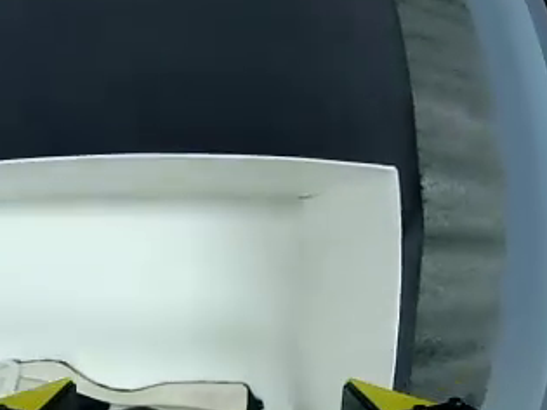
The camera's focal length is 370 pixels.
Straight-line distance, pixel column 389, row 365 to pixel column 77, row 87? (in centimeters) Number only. 30.3
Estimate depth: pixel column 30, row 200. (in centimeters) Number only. 25.1
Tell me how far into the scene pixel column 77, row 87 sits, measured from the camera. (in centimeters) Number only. 26.9
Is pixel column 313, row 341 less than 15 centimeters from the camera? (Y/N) N
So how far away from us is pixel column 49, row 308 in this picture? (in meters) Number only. 0.246
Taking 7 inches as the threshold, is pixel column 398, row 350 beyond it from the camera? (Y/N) Y
